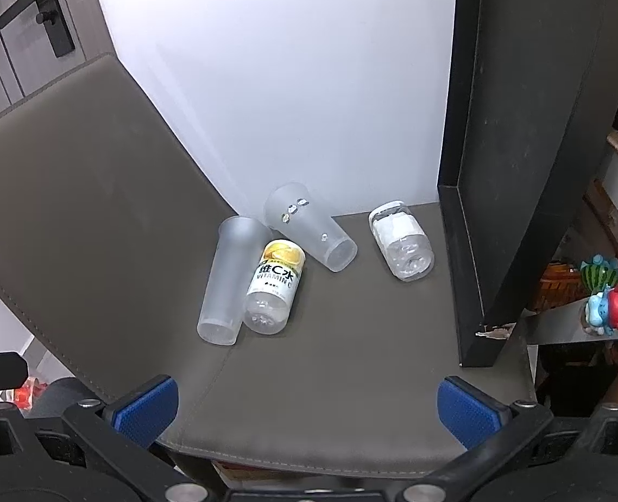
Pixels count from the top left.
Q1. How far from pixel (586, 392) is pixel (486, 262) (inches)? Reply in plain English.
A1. Approximately 13.0 in.

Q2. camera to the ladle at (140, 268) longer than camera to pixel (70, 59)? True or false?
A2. This image doesn't seem to have a ladle in it.

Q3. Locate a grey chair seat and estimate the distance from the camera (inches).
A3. (322, 385), 18.3 in

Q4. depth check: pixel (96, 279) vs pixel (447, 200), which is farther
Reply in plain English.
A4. It's pixel (447, 200).

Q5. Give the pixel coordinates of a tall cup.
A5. (233, 281)

